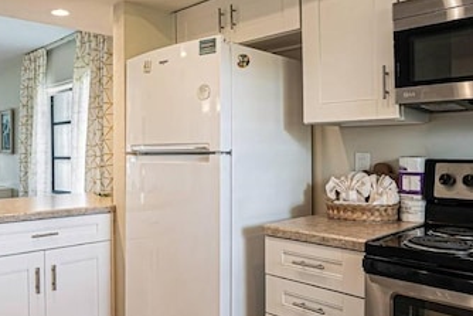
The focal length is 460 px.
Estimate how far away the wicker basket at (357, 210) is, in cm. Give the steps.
Edges: (326, 210), (399, 212)
True size ~ 32.4 cm
Size in the image = sqrt((399 - 326)**2 + (212 - 210)**2) = 73 px
Depth = focal length * true size / size in the image = 460 * 32.4 / 73 = 204.2 cm
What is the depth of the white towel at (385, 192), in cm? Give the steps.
Edges: (368, 199), (399, 199)
True size ~ 14.1 cm
Size in the image = 399 - 368 = 31 px
Depth = focal length * true size / size in the image = 460 * 14.1 / 31 = 209.2 cm
